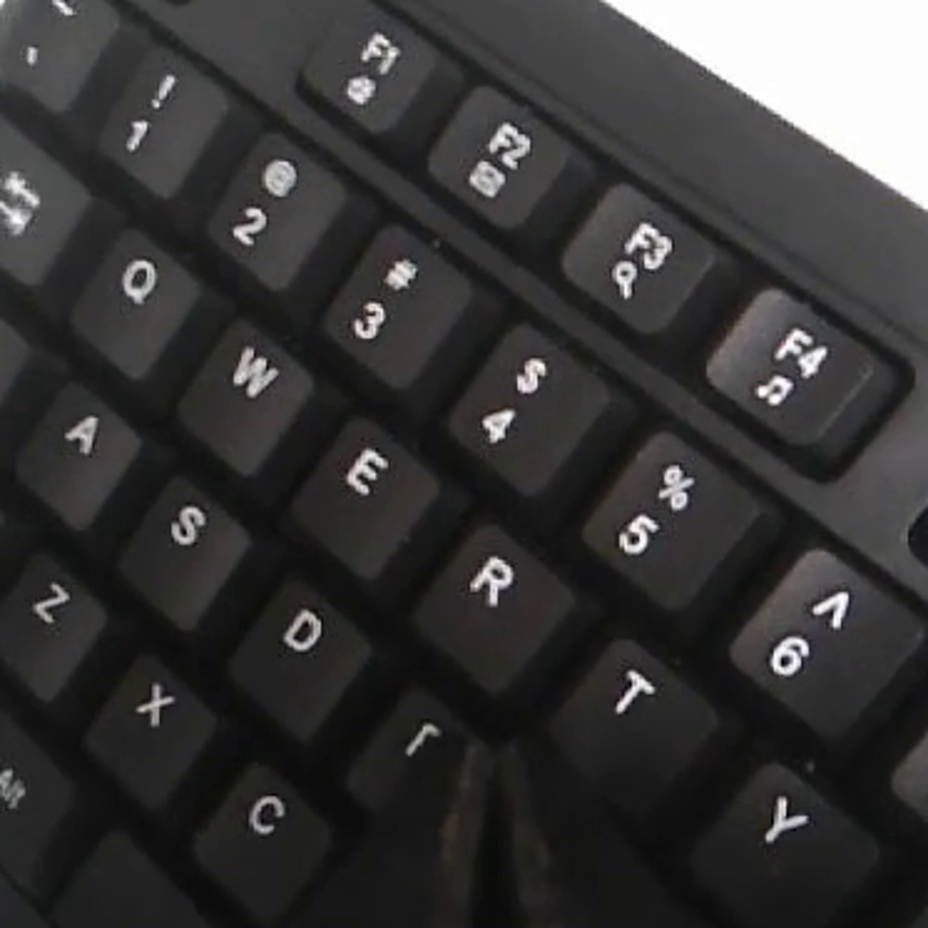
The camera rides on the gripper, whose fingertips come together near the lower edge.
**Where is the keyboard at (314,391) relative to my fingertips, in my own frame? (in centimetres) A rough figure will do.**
left: 2 centimeters; up: 4 centimeters; forward: 4 centimeters

